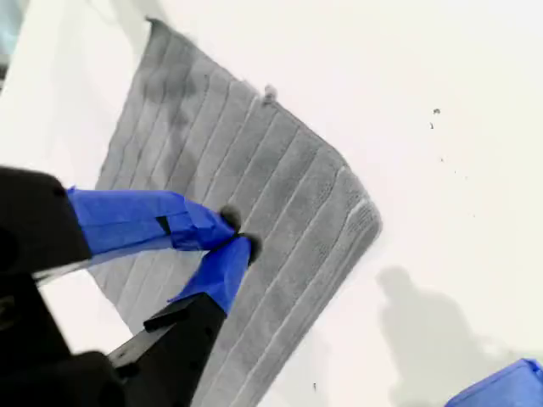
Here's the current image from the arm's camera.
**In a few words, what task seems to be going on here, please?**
Handling or wiping with a cloth

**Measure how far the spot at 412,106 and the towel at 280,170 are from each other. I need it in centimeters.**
10.5

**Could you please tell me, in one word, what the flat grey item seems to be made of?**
Fabric

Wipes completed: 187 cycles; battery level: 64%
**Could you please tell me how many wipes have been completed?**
187 cycles

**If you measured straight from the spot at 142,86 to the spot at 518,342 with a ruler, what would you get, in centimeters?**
39.3

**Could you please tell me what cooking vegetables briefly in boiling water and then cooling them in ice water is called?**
Blanching

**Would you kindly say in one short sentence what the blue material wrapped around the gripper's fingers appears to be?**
It appears to be blue tape.

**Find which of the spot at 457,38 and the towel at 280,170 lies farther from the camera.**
towel at 280,170

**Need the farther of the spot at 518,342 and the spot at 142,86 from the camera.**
spot at 142,86

